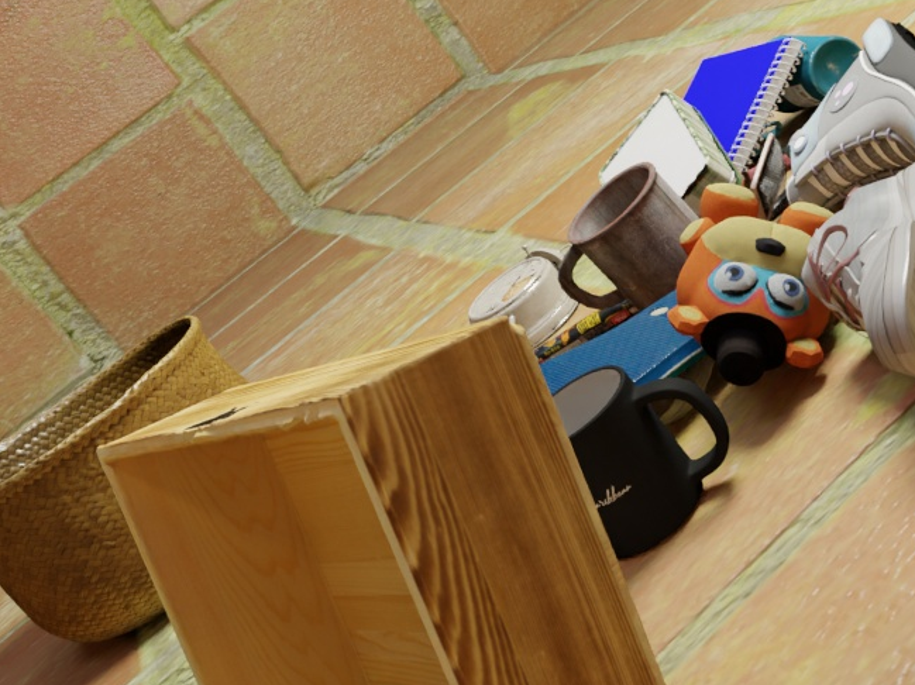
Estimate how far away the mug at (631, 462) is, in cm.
77.3
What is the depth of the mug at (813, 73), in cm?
123.7
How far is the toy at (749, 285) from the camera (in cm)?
85.5
